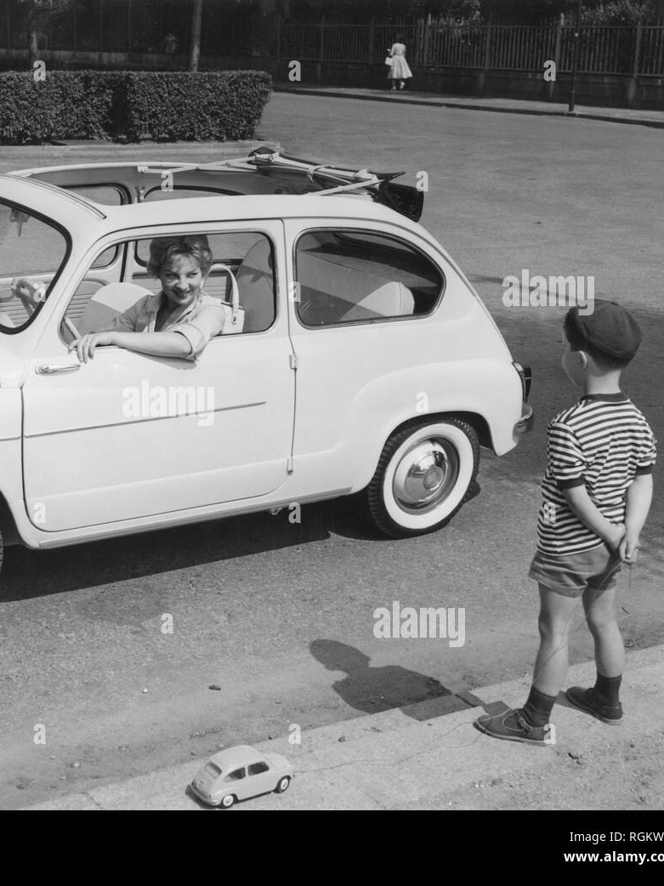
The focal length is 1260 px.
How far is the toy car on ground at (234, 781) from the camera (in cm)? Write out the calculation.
Edge pixels: (188, 790), (290, 761)
Actual size ≈ 32.9 cm
Size in the image = √((290 - 188)² + (790 - 761)²) = 106 px
Distance from the camera = focal length × actual size / size in the image = 1260 × 32.9 / 106 = 391.1 cm
